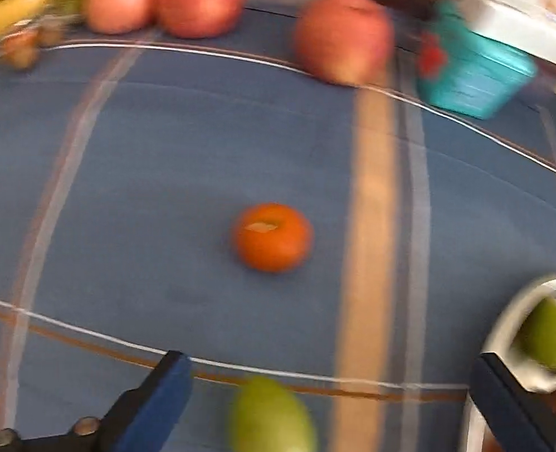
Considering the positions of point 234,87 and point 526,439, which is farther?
point 234,87

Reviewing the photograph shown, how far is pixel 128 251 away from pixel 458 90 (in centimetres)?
28.1

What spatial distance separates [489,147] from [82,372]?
0.355 metres

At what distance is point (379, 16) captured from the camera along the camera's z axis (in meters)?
0.221

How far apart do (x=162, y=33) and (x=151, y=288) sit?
22.7 centimetres

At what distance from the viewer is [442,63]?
24.5cm

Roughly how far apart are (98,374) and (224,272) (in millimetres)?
94

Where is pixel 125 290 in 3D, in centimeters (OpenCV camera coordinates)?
(-8.7, 3.4, 17.8)

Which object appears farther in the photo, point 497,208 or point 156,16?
point 156,16

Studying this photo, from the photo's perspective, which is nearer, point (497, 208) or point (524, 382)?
point (524, 382)

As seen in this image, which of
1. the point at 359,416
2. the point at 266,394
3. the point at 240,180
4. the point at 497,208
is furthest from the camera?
the point at 497,208

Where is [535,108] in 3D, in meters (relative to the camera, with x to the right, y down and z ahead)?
(0.306, -0.154, 0.316)

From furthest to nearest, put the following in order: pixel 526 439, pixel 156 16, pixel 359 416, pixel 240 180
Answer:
pixel 156 16 > pixel 240 180 > pixel 359 416 > pixel 526 439

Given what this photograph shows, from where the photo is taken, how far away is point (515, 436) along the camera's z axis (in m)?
0.062

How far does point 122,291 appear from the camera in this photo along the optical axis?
178mm

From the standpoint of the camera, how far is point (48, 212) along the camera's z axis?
18.9 centimetres

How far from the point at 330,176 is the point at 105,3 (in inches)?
9.94

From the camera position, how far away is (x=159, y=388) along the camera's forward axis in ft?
0.276

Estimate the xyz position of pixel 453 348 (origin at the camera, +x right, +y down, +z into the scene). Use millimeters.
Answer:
(110, 77, 187)

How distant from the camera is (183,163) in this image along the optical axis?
0.698 feet

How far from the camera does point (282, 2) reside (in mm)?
291

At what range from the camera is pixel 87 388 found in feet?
0.501
